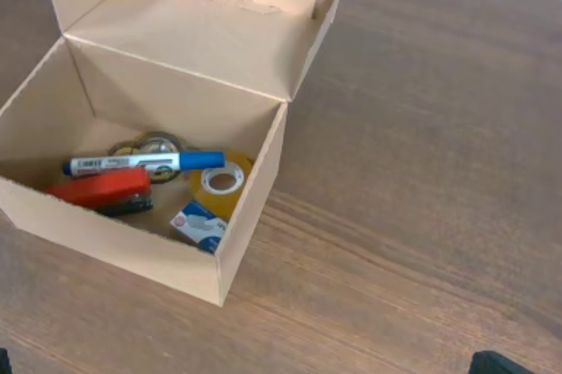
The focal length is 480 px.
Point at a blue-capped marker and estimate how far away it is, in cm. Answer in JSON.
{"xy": [184, 161], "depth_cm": 40.4}
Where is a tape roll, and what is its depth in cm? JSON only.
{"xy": [218, 183], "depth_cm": 41.3}
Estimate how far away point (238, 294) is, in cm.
38.0
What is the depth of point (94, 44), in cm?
37.6
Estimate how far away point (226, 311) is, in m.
0.373
